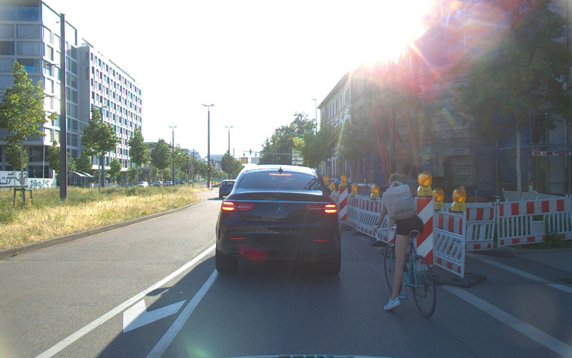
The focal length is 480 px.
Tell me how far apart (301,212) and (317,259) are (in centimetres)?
124

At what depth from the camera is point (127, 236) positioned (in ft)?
40.3

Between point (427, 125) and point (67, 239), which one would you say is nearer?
point (67, 239)

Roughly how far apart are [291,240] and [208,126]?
68210 millimetres

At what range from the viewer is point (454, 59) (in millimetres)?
12318

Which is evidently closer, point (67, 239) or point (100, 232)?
point (67, 239)

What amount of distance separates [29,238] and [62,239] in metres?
0.69

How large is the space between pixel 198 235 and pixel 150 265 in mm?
4454

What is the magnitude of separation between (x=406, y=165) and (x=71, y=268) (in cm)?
1100

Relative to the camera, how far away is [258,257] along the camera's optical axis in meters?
7.81

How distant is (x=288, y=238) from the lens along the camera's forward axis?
6940mm

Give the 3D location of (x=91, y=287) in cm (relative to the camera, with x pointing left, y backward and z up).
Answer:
(275, -663, -147)

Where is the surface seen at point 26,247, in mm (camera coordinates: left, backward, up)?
(5176, -9430, -1330)

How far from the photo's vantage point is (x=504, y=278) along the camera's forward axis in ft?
25.6

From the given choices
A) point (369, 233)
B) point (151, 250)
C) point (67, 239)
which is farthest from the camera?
point (369, 233)

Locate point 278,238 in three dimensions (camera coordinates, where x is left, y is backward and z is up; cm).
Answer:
(18, -692, -86)

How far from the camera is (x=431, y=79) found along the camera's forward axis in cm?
1716

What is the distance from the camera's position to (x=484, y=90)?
469 inches

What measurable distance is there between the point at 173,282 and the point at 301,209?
2.13 metres

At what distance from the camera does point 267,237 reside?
275 inches

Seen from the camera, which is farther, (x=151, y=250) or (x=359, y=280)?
(x=151, y=250)

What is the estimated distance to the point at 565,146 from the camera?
16.0 metres

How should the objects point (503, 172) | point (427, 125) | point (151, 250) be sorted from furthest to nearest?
1. point (503, 172)
2. point (427, 125)
3. point (151, 250)
